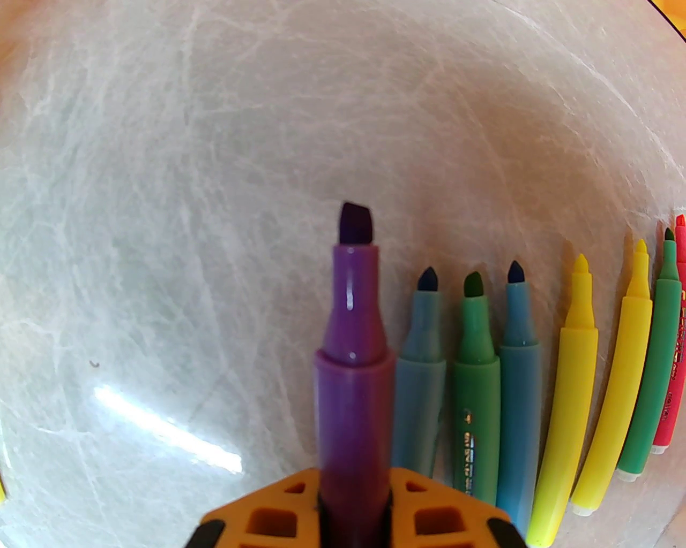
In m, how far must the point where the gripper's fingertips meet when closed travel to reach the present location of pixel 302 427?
0.02

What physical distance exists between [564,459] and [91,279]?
17.6cm

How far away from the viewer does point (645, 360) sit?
117mm

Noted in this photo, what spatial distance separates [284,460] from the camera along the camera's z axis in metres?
0.10

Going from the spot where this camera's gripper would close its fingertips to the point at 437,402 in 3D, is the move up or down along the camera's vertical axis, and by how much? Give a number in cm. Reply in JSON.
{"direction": "up", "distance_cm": 1.9}

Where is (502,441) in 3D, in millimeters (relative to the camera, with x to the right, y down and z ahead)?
(50, 47, 99)

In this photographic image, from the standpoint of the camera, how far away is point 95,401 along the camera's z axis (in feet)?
0.32

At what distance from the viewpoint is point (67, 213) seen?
94 millimetres

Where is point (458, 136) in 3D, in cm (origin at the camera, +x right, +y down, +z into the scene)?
(3.8, -5.3, 10.8)

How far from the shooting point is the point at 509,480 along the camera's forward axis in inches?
3.85

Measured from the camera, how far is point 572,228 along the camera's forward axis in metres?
0.11

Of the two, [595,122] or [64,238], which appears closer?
[64,238]

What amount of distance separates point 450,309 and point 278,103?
8.5 cm

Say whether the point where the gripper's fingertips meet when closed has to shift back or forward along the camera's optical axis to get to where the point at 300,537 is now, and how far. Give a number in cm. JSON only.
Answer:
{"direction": "back", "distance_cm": 3.3}

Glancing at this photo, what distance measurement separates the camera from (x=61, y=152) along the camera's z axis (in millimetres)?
93

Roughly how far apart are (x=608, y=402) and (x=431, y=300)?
0.09 m

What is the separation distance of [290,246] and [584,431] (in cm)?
12.2

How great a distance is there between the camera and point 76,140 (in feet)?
0.31

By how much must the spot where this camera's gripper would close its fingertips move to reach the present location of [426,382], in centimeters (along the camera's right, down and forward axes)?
(1.9, -2.5, 0.4)

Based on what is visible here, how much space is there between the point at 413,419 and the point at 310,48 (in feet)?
0.41

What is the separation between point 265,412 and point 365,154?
0.09 m

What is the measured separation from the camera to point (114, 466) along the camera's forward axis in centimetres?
9.7

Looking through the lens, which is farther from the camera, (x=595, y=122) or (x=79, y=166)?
(x=595, y=122)

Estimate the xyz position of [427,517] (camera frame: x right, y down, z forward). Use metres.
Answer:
(0.018, 0.051, 0.068)
